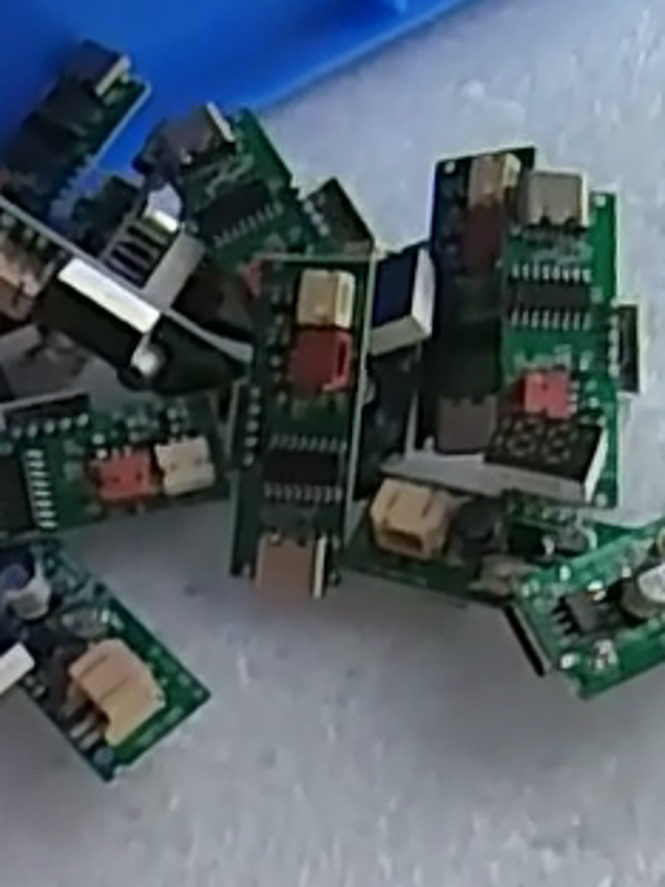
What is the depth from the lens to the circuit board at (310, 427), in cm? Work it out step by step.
Edge pixels: (316, 257), (282, 581)
Real span across the view: about 3.8 cm
Apparent span = sqrt((316 - 282)^2 + (581 - 257)^2) = 326 px
Focal length: about 1610 px
Distance from the camera = focal length * real span / apparent span = 1610 * 3.8 / 326 = 18.8 cm
